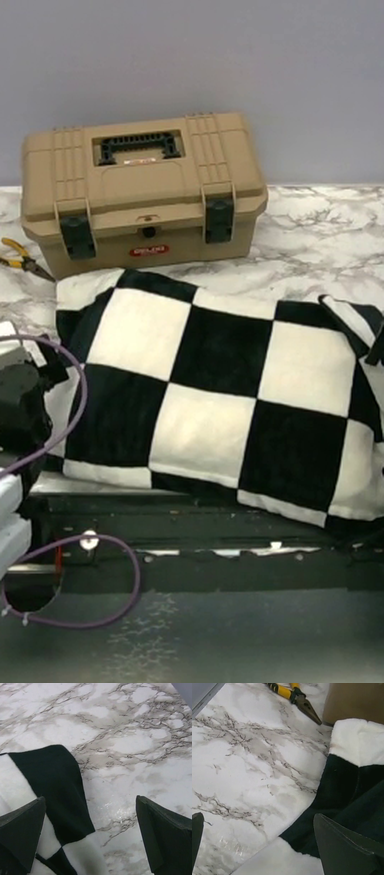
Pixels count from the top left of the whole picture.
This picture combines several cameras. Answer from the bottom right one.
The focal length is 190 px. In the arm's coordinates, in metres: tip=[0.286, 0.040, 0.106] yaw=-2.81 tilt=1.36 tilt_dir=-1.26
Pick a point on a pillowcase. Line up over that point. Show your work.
Pillowcase: at (360, 787)
Spot straight below the gripper: (256, 843)
Error right in the picture ≈ 0.122 m
Error up in the picture ≈ 0.057 m
Picture right, in the arm's axes = (cos(yaw), sin(yaw)) = (cos(-2.81), sin(-2.81)) = (-0.946, -0.326)
Picture up, in the arm's axes = (-sin(yaw), cos(yaw)) = (0.326, -0.946)
Move = error right × picture right + error up × picture up = 0.122 × (-0.946, -0.326) + 0.057 × (0.326, -0.946) = (-0.097, -0.094) m
Goal = tip + move = (0.286, 0.040) + (-0.097, -0.094) = (0.189, -0.054) m
Distance to move = √((-0.097)² + (-0.094)²) = 0.135 m
Already lined up (within 0.02 m)? 0.135 ≥ 0.02, so no
